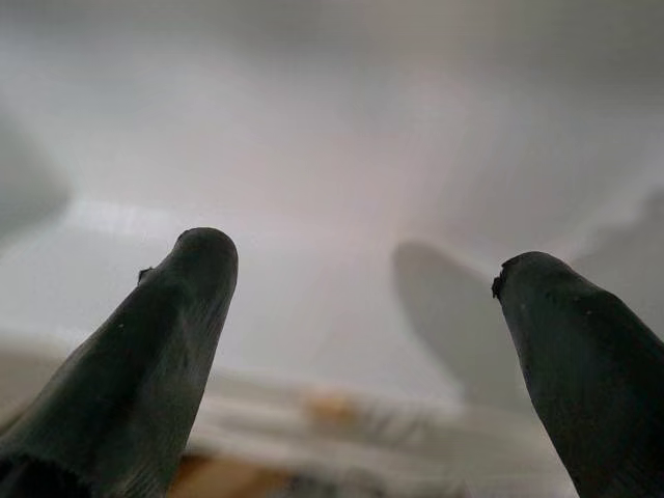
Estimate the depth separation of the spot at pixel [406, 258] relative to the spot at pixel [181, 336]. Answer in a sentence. I'd say 8.4 centimeters.
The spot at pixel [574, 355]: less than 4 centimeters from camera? no
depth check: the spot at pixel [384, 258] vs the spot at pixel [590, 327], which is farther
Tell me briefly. Farther: the spot at pixel [384, 258]
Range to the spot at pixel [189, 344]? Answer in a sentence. It's 7.0 centimeters away.
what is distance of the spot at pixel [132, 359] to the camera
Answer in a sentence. Its depth is about 5.8 centimeters.
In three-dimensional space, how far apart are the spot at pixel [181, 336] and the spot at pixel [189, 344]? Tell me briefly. Looks like 0.3 centimeters.
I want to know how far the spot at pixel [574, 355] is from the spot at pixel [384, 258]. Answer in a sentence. It comes to 8.6 centimeters.
